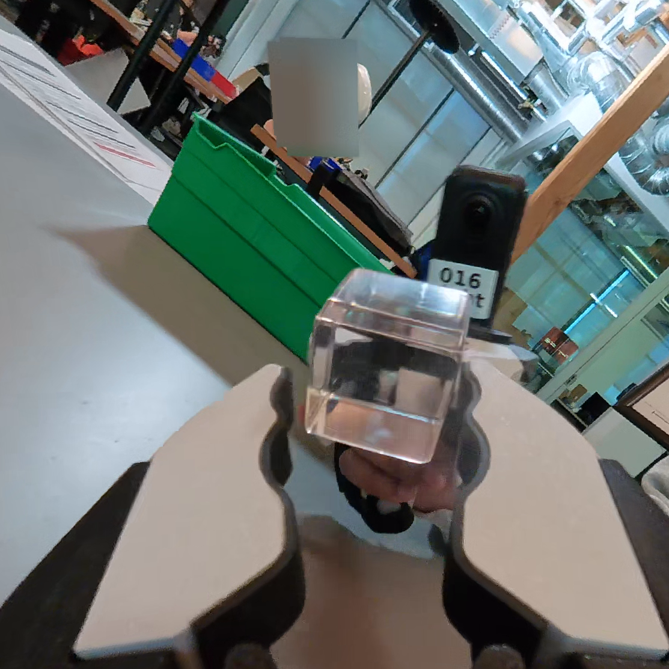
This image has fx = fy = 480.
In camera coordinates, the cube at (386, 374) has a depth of 121 mm.
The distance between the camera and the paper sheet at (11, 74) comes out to 555 mm.
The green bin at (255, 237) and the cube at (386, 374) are 338 mm apart.
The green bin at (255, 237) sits 438 mm from the camera.
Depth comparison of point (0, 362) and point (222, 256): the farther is point (222, 256).
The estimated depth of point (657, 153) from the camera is 3730 mm.
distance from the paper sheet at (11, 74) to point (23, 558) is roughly 562 mm
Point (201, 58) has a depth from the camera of 4300 mm.
